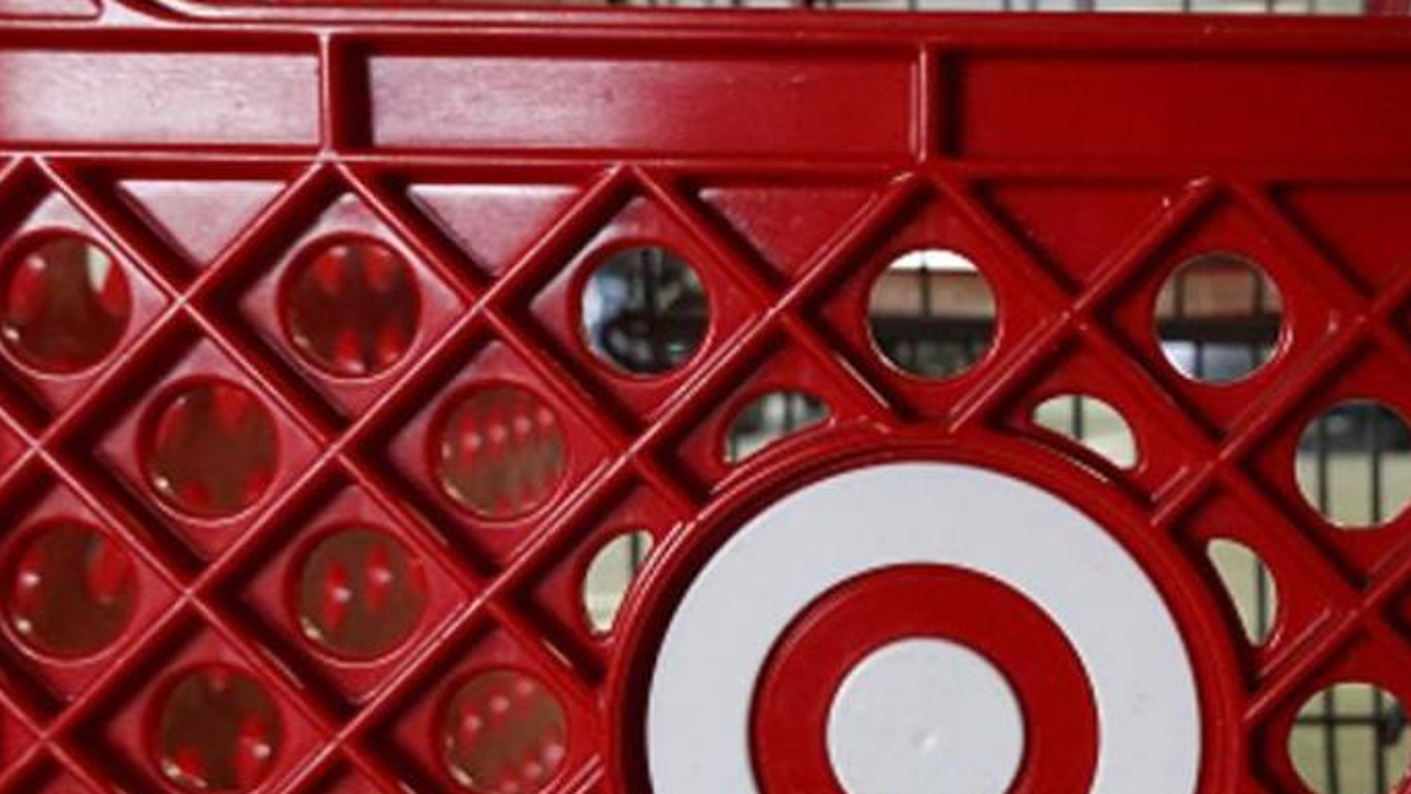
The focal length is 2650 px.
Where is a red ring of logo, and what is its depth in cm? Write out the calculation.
Position in the image: (826, 675)
Edges: (758, 687), (1092, 780)
Size in the image = sqrt((1092 - 758)^2 + (780 - 687)^2) = 347 px
True size: about 7.7 cm
Depth = focal length * true size / size in the image = 2650 * 7.7 / 347 = 58.8 cm
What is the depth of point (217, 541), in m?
0.591
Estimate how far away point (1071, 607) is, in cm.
58.5
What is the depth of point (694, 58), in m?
0.581
